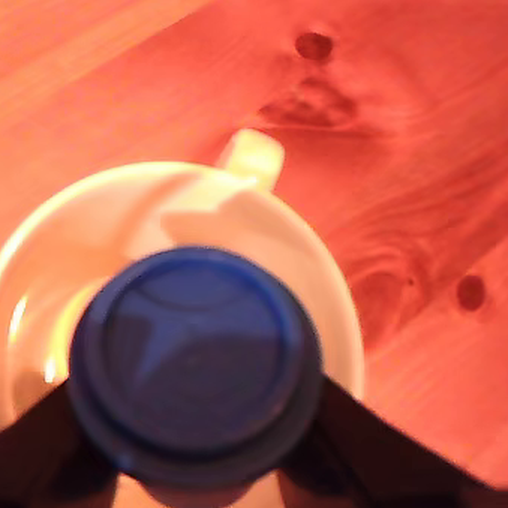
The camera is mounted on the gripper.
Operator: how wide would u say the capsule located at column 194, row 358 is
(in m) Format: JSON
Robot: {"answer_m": 0.034}
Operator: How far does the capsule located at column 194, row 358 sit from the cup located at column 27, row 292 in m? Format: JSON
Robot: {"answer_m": 0.069}
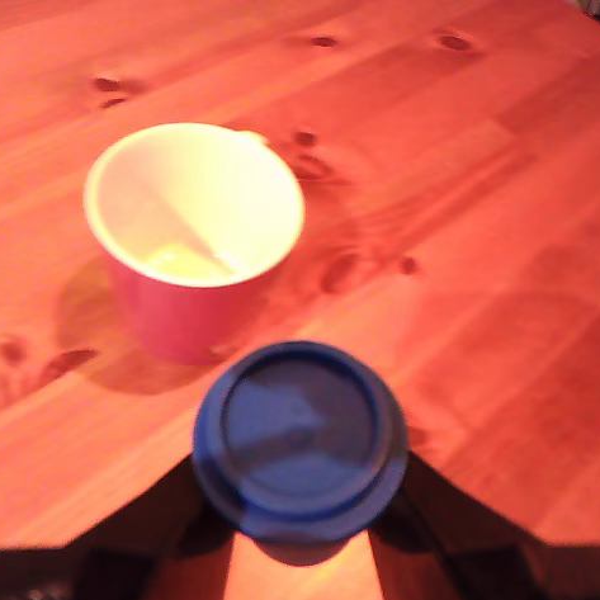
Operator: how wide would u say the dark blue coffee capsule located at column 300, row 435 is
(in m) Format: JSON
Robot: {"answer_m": 0.035}
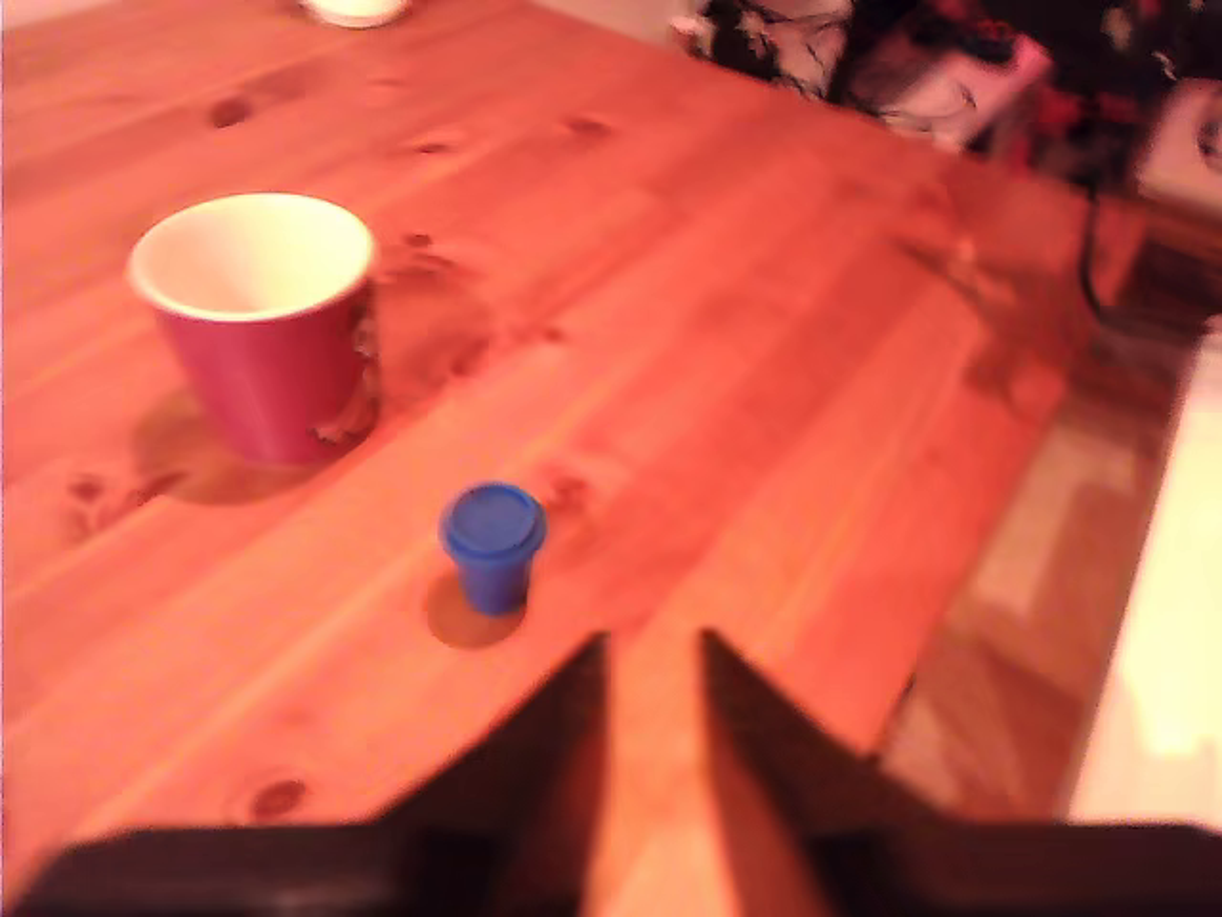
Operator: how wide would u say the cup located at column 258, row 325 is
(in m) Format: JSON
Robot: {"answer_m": 0.079}
